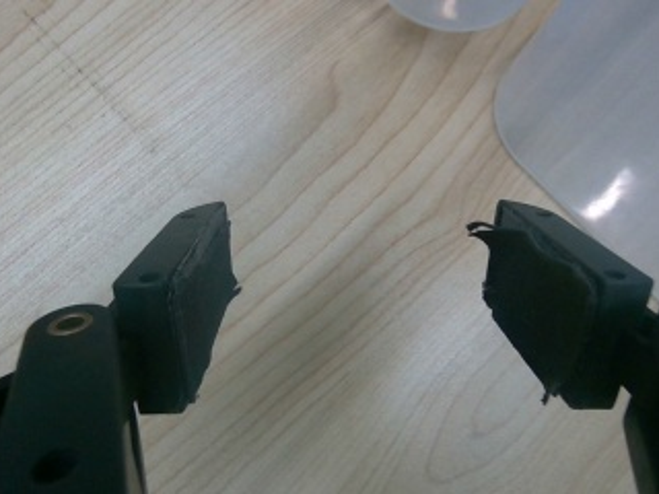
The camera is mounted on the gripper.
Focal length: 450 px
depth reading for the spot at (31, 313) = 14.6 cm
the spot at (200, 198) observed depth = 15.6 cm
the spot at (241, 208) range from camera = 15.7 cm
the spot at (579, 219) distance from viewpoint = 16.5 cm
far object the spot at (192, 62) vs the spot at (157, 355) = The spot at (192, 62)
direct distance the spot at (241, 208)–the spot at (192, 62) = 5.9 cm
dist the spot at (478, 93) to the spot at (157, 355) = 15.0 cm
